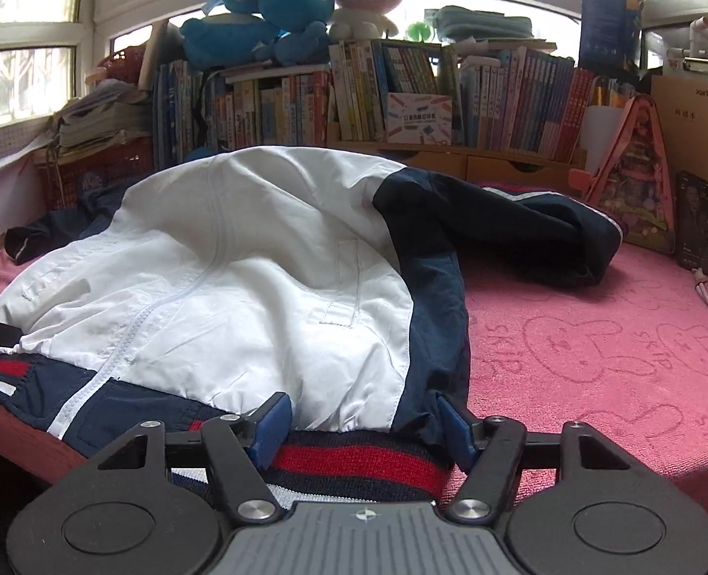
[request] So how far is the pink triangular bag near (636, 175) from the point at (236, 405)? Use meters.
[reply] About 0.597 meters
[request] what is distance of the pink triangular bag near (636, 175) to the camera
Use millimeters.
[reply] About 421 millimeters
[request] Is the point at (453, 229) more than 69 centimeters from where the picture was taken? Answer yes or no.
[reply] No
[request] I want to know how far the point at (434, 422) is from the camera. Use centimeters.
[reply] About 13.8 centimeters
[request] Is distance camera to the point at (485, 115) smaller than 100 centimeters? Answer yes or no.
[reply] Yes
